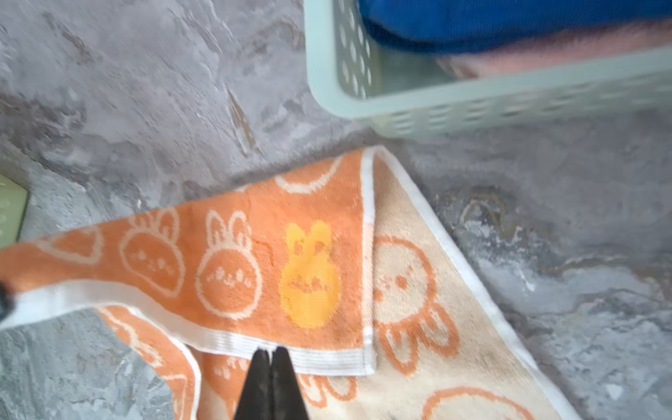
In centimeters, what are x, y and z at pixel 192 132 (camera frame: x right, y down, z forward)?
(-11.3, -5.7, 23.3)

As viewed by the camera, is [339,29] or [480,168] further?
[480,168]

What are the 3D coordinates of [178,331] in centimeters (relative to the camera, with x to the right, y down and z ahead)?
(-10.2, 7.3, 19.8)

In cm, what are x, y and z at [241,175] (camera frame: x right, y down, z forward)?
(-6.9, -2.3, 22.1)

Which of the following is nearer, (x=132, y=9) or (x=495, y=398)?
(x=495, y=398)

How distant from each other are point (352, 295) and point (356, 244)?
1.08 inches

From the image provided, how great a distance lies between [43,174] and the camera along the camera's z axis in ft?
0.925

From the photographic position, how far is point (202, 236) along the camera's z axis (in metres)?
0.217

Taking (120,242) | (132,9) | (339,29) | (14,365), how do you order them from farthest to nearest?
1. (14,365)
2. (132,9)
3. (120,242)
4. (339,29)

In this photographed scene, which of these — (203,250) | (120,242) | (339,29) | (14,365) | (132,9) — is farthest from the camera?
(14,365)

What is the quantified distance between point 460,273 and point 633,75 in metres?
0.107

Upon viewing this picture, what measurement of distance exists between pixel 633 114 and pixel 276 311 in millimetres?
197

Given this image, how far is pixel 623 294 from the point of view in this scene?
0.563 ft

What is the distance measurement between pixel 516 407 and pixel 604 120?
131mm

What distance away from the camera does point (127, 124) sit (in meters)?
0.252

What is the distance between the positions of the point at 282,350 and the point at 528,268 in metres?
0.137

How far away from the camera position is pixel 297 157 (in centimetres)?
21.1

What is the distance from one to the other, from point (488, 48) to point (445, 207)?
0.075 m

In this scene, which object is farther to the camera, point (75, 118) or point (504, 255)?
point (75, 118)

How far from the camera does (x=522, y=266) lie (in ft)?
0.591

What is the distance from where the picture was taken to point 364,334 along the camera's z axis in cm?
19.3

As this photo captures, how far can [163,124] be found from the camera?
0.241 meters

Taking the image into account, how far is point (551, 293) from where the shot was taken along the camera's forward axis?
0.582 ft
